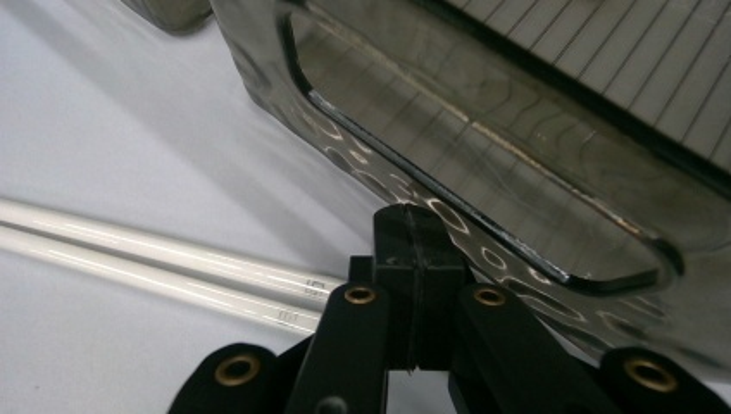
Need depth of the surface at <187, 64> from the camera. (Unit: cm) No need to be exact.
13 cm
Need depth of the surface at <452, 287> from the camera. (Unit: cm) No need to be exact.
7 cm
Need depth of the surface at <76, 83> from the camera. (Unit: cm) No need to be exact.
13 cm
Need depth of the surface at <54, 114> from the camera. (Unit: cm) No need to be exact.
13 cm
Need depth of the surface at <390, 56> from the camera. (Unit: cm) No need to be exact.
6 cm
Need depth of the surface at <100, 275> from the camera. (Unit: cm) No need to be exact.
11 cm
